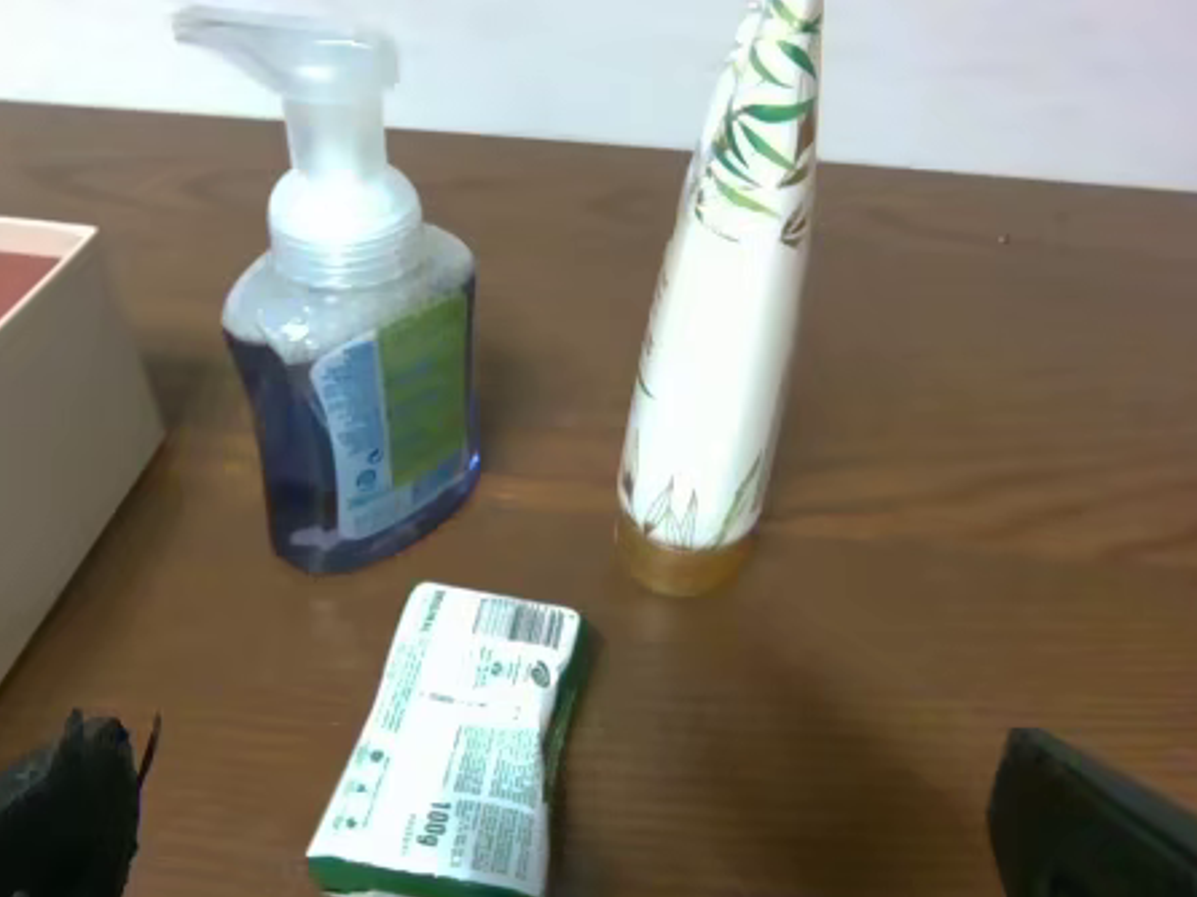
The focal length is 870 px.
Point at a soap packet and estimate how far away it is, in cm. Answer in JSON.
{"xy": [425, 855], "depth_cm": 19.9}
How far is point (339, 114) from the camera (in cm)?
21.8
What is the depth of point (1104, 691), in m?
0.276
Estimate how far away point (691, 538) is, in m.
0.275
